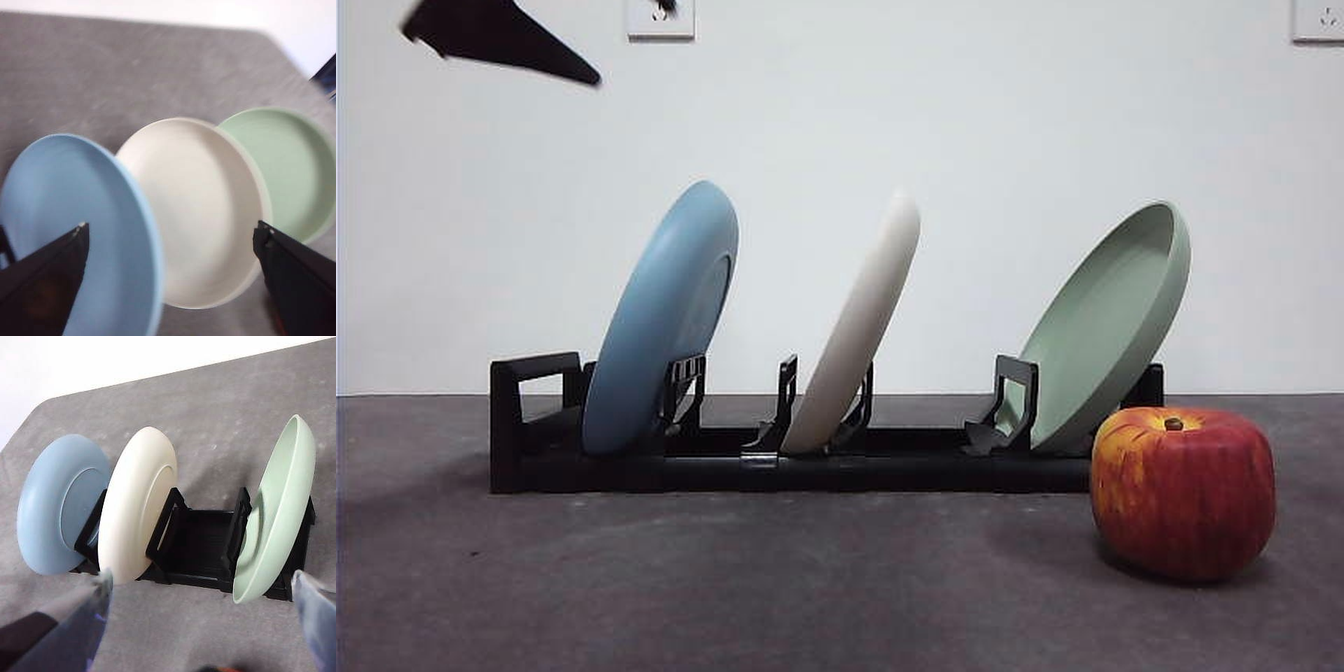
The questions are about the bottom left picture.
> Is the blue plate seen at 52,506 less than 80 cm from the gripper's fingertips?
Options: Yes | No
Yes
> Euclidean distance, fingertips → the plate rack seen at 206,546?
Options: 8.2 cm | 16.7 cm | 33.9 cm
33.9 cm
